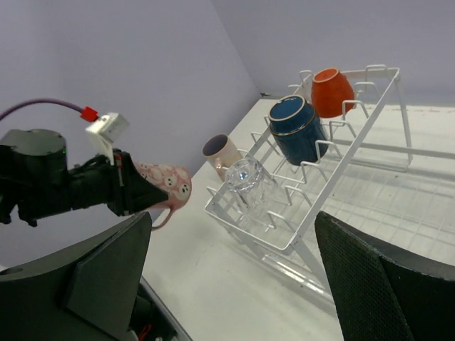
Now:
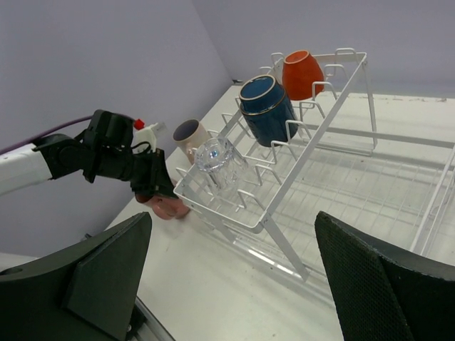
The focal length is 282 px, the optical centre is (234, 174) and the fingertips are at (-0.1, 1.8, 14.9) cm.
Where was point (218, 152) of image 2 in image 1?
[248, 173]
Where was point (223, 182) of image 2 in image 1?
[253, 202]
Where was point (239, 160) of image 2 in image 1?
[269, 180]
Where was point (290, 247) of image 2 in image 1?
[321, 269]
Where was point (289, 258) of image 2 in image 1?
[319, 278]
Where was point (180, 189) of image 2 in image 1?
[210, 207]
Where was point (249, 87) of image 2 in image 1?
[278, 107]
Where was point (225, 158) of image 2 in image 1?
[255, 179]
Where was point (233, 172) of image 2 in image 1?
[262, 192]
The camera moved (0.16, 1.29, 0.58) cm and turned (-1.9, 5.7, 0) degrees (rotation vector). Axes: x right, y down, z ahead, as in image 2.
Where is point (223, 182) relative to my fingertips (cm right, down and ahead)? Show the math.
Same point in image 1: (253, 202)
Lens distortion: small
Without the rotation = (253, 202) rotated by (1.9, -5.7, 0) degrees = (225, 193)
Parallax in y = 193 - 182 = 11 px
Pixels from centre = 193 - 174 = 19 px
Depth = (focal length * move down - pixels from centre * move ahead) / parallax = (282 * 1.29 - 19 * 0.58) / 11 = (363.78 - 11.02) / 11 = 352.76 / 11 = 32.1 cm
Right of the camera = (x - centre x) * depth / focal length = (223 - 234) * 32.1 / 282 = -1.3 cm
Down from the camera = (y - centre y) * depth / focal length = (182 - 174) * 32.1 / 282 = 0.9 cm
From the fingertips = (right, down, depth) - fingertips = (-1.3, 0.9, 32.1) - (-0.1, 1.8, 14.9) = (-1.2, -0.9, 17.2) cm
Is that point where the fingertips would close? no
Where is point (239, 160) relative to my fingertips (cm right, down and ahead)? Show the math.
Same point in image 1: (269, 180)
Lens distortion: small
Without the rotation = (269, 180) rotated by (1.9, -5.7, 0) degrees = (241, 171)
Parallax in y = 171 - 160 = 11 px
Pixels from centre = 171 - 174 = -3 px
Depth = (focal length * move down - pixels from centre * move ahead) / parallax = (282 * 1.29 - (-3) * 0.58) / 11 = (363.78 - (-1.74)) / 11 = 365.52 / 11 = 33.2 cm
Right of the camera ≈ 0.7 cm
Down from the camera ≈ -1.8 cm
From the fingertips = (right, down, depth) - fingertips = (0.7, -1.8, 33.2) - (-0.1, 1.8, 14.9) = (0.8, -3.6, 18.3) cm
Is that point where the fingertips would close? no
